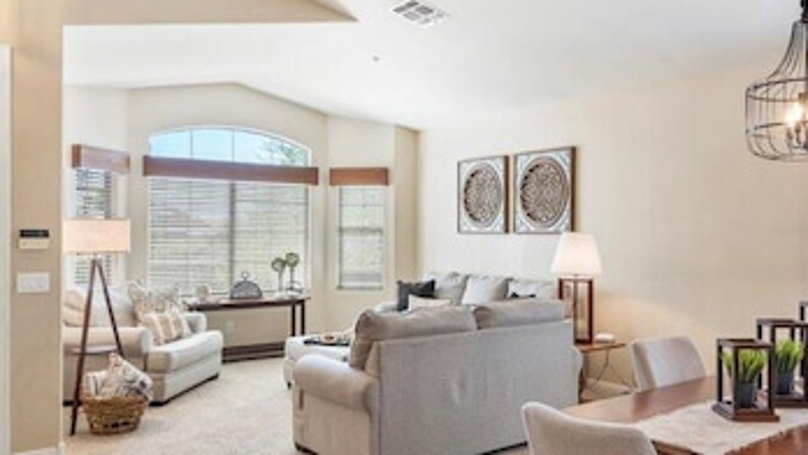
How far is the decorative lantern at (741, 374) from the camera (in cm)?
247.3
